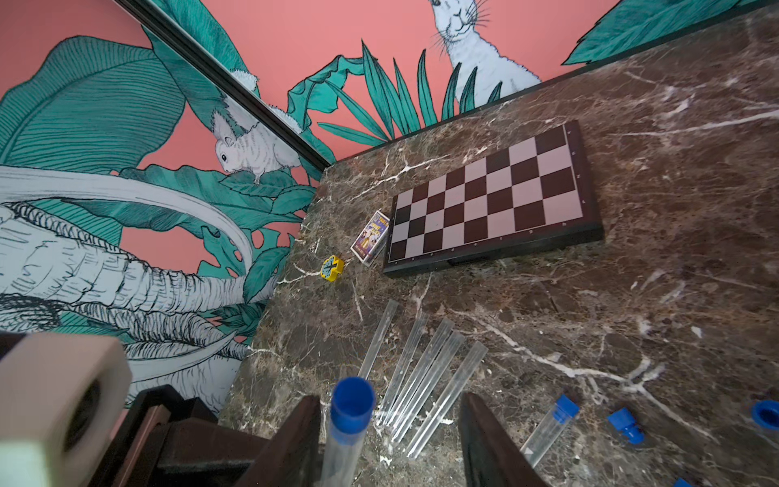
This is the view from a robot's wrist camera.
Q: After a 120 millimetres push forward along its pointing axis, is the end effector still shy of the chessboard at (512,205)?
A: yep
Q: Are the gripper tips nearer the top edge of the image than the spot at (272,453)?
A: yep
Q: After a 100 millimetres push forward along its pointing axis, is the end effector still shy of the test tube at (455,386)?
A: yep
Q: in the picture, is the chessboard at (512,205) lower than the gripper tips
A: nope
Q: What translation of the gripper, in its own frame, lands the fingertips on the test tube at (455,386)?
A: 80 millimetres to the right, 185 millimetres down, 155 millimetres forward
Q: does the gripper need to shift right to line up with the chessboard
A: yep
